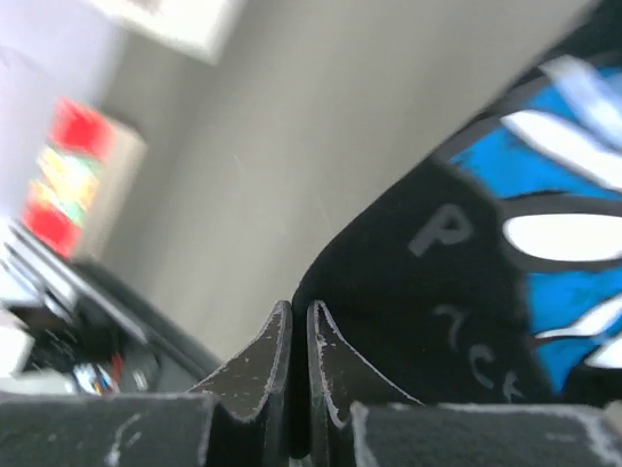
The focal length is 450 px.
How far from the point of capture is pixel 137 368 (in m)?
0.592

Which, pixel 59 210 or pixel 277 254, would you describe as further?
pixel 59 210

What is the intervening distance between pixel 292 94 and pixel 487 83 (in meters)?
0.214

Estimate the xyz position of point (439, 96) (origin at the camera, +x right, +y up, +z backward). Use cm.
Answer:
(12.8, 13.6, -44.6)

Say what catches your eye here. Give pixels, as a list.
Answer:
- black t-shirt (428,348)

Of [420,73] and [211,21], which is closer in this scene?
[420,73]

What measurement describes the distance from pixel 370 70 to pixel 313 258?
21.2 cm

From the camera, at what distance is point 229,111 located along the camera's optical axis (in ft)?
1.850

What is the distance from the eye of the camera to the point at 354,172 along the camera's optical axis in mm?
481

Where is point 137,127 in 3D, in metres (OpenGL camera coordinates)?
(-0.246, 0.150, -0.637)

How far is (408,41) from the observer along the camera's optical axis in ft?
1.529

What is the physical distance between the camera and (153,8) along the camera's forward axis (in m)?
0.631

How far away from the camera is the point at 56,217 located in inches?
24.50

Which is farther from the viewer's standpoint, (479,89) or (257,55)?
(257,55)

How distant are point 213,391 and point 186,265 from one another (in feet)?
1.706

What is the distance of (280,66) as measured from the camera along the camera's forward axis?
53.6 cm

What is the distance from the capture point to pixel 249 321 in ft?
1.725

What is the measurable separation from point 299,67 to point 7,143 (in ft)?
1.669
